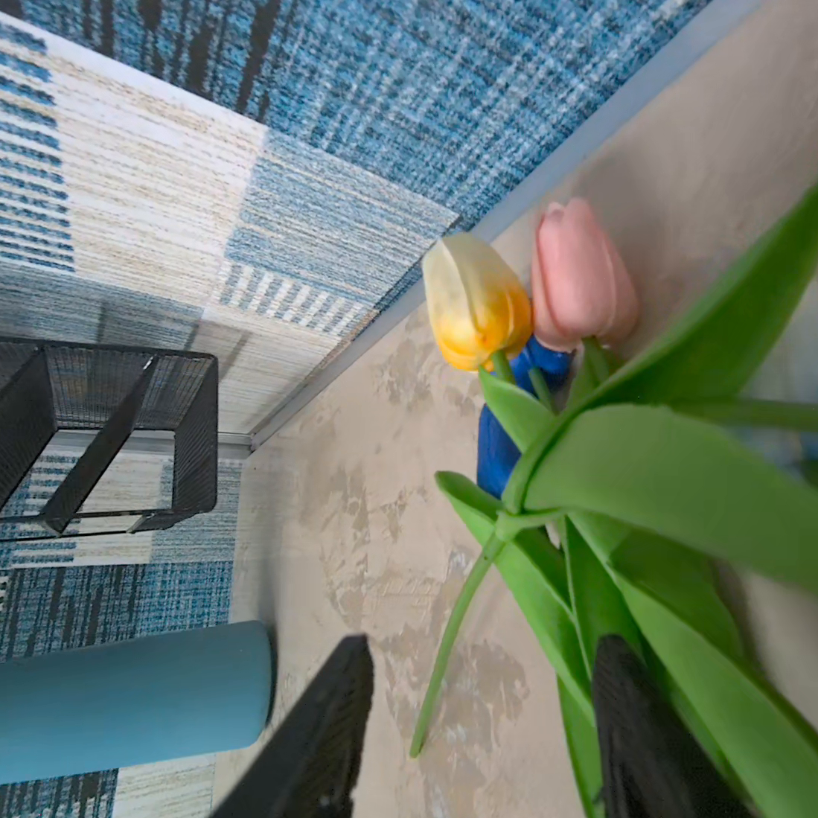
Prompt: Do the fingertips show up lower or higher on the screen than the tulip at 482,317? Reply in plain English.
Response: The fingertips are lower in the camera image.

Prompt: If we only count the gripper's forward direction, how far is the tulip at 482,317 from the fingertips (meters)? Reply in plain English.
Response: The axial distance from the jaws to the tulip at 482,317 is 0.08 meters.

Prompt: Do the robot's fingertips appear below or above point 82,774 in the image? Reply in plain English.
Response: In the image, the robot's fingertips are above point 82,774.

